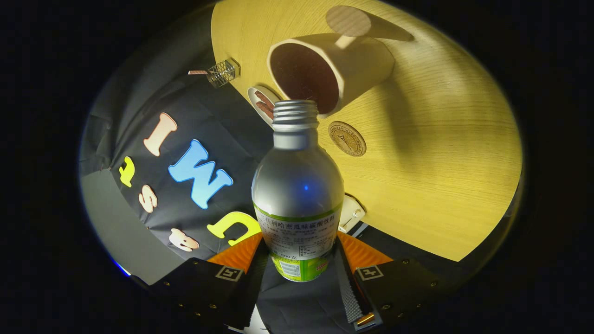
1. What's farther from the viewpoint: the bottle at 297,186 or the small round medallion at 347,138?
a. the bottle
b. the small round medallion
b
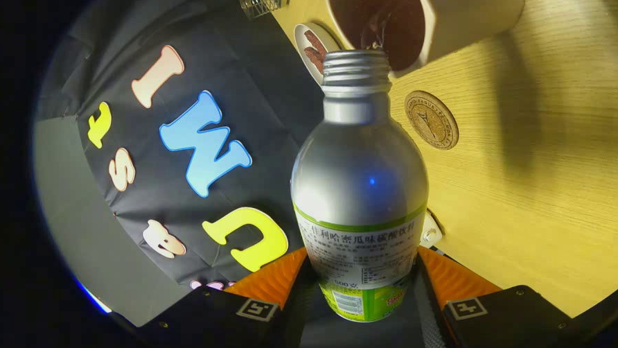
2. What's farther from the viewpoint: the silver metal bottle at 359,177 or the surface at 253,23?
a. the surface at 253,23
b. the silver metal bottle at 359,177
a
